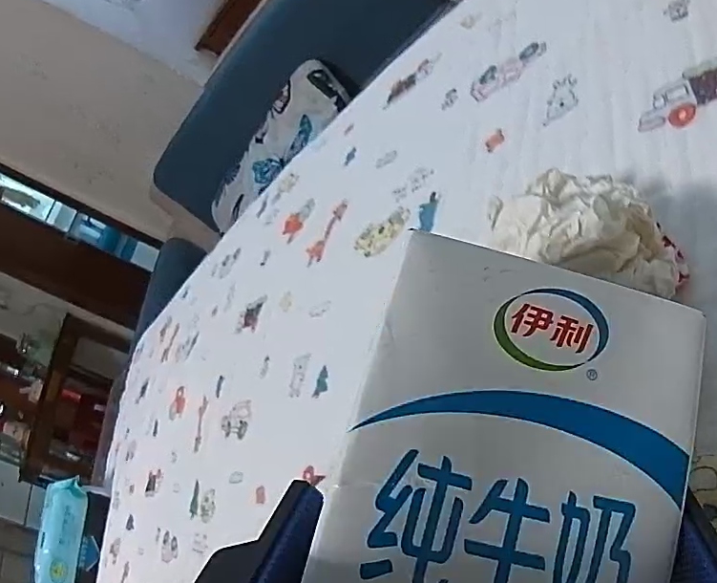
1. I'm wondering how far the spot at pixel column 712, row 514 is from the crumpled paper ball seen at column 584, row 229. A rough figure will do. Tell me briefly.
Roughly 82 mm in a straight line.
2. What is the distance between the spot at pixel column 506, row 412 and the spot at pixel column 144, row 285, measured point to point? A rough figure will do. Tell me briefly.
~3069 mm
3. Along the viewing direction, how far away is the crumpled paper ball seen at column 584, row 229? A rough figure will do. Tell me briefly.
144 mm from the camera.
